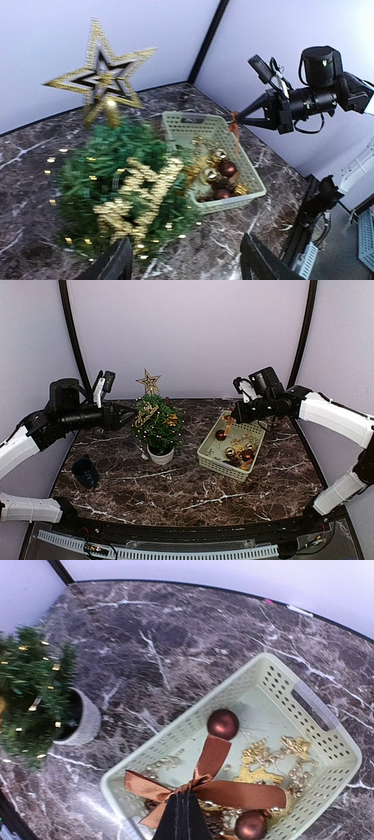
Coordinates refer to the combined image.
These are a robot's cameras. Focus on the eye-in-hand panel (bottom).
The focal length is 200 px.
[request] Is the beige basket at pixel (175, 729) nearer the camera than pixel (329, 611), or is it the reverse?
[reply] The beige basket at pixel (175, 729), by the look of it.
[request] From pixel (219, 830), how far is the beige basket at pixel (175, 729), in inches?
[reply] Around 6.2 in.
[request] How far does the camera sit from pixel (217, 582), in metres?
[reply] The camera is 0.440 m from pixel (217, 582).
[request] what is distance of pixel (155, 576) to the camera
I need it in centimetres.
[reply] Close to 49.4 cm.
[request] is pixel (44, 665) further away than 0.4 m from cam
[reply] No
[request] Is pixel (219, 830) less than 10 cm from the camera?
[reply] No
